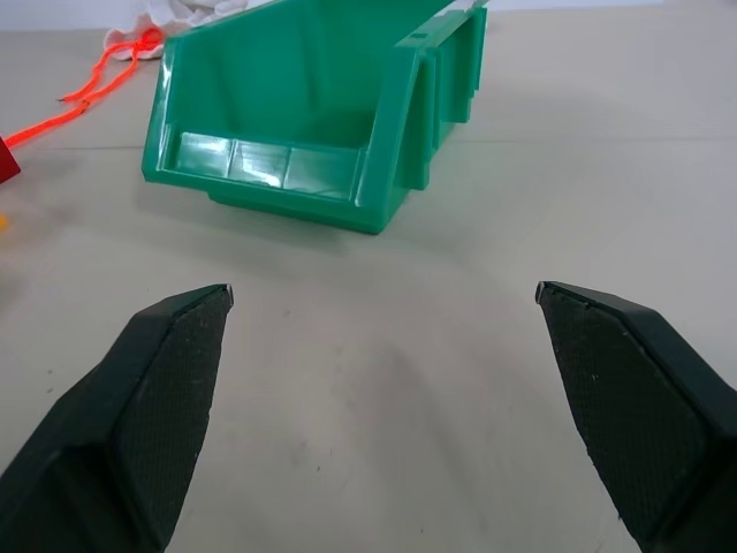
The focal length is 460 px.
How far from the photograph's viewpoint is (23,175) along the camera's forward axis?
293 millimetres

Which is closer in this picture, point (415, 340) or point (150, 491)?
point (150, 491)

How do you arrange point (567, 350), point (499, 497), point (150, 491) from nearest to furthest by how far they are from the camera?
point (150, 491) < point (567, 350) < point (499, 497)

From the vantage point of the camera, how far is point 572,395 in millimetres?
86

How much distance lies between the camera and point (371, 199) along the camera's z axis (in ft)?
0.572

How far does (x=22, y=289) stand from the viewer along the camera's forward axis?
20.1 centimetres

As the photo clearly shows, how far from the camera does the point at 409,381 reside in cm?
14.6

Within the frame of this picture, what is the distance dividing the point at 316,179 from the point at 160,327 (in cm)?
12.1

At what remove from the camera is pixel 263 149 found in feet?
0.628

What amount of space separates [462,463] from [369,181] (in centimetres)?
10.4

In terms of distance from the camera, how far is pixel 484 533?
109 millimetres

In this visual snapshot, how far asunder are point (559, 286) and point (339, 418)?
77mm

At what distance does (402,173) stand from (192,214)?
11.4 cm

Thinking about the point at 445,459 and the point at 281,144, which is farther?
the point at 281,144

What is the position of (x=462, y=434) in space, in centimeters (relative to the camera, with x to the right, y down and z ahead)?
(2.8, 4.6, 13.0)

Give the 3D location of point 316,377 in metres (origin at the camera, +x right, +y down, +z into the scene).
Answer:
(-0.015, 0.034, 0.151)

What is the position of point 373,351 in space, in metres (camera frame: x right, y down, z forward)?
(0.004, 0.026, 0.157)

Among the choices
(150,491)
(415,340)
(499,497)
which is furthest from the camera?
(415,340)

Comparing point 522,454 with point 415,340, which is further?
point 415,340

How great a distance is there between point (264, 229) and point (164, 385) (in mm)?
162

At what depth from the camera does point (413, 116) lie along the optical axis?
19.3 centimetres

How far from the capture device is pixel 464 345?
0.508ft

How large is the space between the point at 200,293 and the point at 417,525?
0.253 ft
